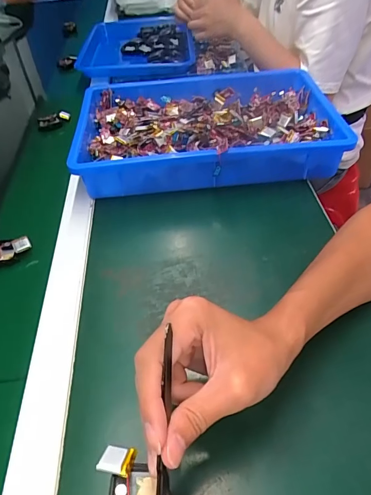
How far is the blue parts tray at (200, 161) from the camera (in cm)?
58.2
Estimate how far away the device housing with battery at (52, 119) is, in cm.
70.2
